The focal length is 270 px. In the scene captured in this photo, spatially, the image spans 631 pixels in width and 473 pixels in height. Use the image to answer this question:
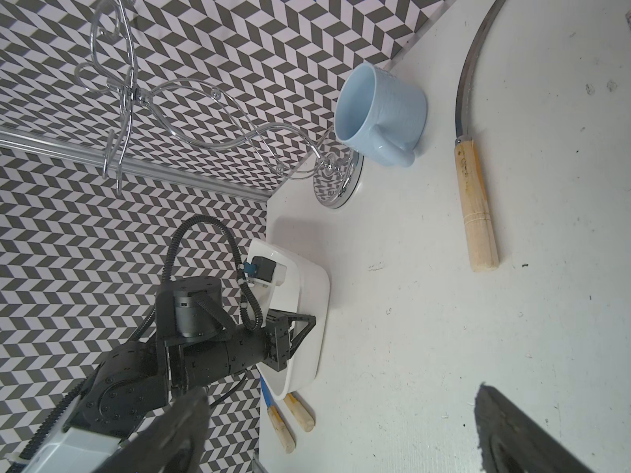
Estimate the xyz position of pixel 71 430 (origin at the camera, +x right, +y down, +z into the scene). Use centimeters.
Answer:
(-23.2, 17.2, 25.0)

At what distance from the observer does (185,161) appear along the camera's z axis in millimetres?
719

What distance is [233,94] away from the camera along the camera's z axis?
0.505 m

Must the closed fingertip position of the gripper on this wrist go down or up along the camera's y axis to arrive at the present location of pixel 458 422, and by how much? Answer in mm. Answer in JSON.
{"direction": "down", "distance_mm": 118}

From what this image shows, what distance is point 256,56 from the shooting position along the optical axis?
431 millimetres

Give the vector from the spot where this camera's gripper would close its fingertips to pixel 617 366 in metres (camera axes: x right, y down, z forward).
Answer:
(0.197, 0.028, 0.079)

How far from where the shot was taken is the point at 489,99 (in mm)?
263

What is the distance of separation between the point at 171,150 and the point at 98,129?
14.2cm

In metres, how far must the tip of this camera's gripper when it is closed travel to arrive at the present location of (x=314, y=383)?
0.422

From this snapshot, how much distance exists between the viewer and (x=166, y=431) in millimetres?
71

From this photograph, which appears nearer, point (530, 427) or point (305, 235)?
point (530, 427)

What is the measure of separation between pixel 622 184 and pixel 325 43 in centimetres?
38.6

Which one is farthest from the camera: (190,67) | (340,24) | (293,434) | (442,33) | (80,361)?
(80,361)

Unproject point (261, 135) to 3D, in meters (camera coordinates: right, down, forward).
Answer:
(-0.120, -0.211, 0.606)

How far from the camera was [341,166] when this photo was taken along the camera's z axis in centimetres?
45.5

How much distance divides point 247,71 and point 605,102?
0.454 meters

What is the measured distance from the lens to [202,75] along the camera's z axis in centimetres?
46.4

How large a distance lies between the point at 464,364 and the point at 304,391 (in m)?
0.332

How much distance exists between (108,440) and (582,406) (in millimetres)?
412

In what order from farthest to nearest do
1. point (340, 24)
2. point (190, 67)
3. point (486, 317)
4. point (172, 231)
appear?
point (172, 231) > point (190, 67) > point (340, 24) > point (486, 317)

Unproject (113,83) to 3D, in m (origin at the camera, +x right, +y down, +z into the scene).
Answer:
(-0.349, -0.246, 0.470)

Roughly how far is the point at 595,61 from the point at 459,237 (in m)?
0.157

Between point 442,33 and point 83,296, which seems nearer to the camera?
point 442,33

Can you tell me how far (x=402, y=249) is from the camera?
1.098 ft

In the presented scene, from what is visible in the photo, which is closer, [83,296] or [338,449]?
[338,449]

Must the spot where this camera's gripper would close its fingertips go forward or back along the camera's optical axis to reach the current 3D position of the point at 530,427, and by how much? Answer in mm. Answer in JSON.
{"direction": "back", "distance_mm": 26}

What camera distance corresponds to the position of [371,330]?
36.5cm
